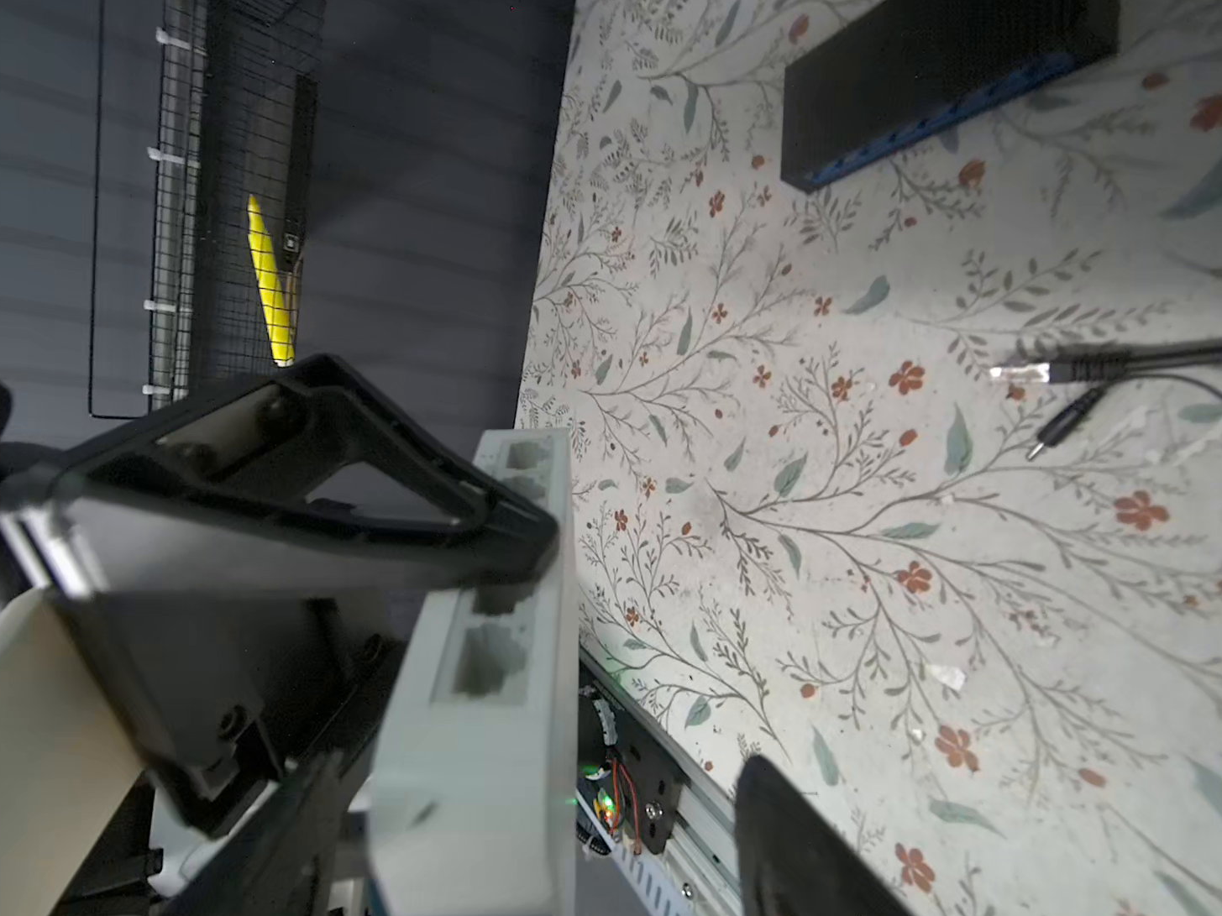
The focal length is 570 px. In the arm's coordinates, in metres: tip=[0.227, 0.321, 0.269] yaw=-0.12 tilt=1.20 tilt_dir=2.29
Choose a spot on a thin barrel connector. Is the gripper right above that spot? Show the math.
Thin barrel connector: pixel (1059, 428)
Spot straight below the gripper: (1134, 671)
Offset right in the image ≈ -0.005 m
Offset up in the image ≈ 0.089 m
Image right, in the arm's axes = (cos(yaw), sin(yaw)) = (cos(-0.12), sin(-0.12)) = (0.993, -0.120)
Image up, in the arm's axes = (-sin(yaw), cos(yaw)) = (0.120, 0.993)
Move = offset right × image right + offset up × image up = -0.005 × (0.993, -0.120) + 0.089 × (0.120, 0.993) = (0.006, 0.089) m
Target = tip + move = (0.227, 0.321) + (0.006, 0.089) = (0.233, 0.410) m
Length of the move = √(0.006² + 0.089²) = 0.089 m
Lined up (within 0.02 m)? 0.089 ≥ 0.02, so no
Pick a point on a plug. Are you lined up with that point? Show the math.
Plug: pixel (1020, 374)
Spot straight below the gripper: (1134, 671)
Offset right in the image ≈ -0.016 m
Offset up in the image ≈ 0.116 m
Image right, in the arm's axes = (cos(yaw), sin(yaw)) = (cos(-0.12), sin(-0.12)) = (0.993, -0.120)
Image up, in the arm's axes = (-sin(yaw), cos(yaw)) = (0.120, 0.993)
Move = offset right × image right + offset up × image up = -0.016 × (0.993, -0.120) + 0.116 × (0.120, 0.993) = (-0.002, 0.117) m
Target = tip + move = (0.227, 0.321) + (-0.002, 0.117) = (0.225, 0.438) m
Length of the move = √((-0.002)² + 0.117²) = 0.117 m
Lined up (within 0.02 m)? 0.117 ≥ 0.02, so no
